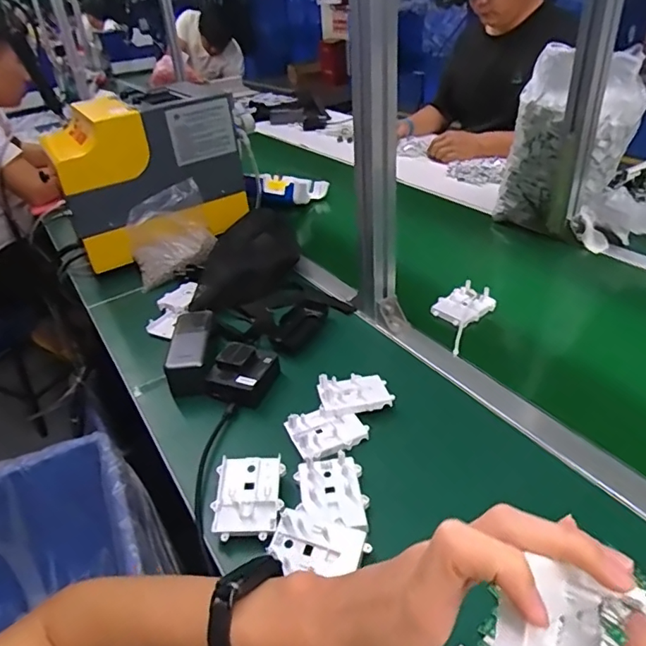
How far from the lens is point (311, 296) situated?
2.711ft

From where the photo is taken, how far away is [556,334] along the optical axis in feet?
3.449

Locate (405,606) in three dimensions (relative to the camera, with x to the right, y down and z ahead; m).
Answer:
(0.034, 0.116, 0.217)

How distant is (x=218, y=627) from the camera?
30.1 centimetres

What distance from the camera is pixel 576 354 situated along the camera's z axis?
1.042 meters

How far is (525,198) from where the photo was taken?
973mm

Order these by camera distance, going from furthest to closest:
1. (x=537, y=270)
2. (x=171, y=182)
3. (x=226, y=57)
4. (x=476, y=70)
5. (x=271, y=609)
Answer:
(x=226, y=57) → (x=476, y=70) → (x=537, y=270) → (x=171, y=182) → (x=271, y=609)

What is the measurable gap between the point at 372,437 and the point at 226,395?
7.28 inches

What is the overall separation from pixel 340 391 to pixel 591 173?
637 millimetres

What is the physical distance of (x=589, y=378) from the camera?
1050 millimetres

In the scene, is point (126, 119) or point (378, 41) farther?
point (126, 119)

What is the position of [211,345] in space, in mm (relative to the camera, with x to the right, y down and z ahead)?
(-149, 30, 678)

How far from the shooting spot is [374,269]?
28.55 inches

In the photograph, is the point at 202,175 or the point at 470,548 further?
the point at 202,175

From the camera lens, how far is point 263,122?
187.6 cm

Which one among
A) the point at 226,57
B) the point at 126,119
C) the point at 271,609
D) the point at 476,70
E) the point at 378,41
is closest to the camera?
the point at 271,609

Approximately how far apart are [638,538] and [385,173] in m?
0.467

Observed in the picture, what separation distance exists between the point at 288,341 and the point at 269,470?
0.250 metres

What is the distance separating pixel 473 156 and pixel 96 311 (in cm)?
97.4

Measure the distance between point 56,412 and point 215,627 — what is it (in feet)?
3.741

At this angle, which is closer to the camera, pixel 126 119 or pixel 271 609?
pixel 271 609

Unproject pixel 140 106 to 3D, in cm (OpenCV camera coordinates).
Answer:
(-32.0, -38.0, 86.6)

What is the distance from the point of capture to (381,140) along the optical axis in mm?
622
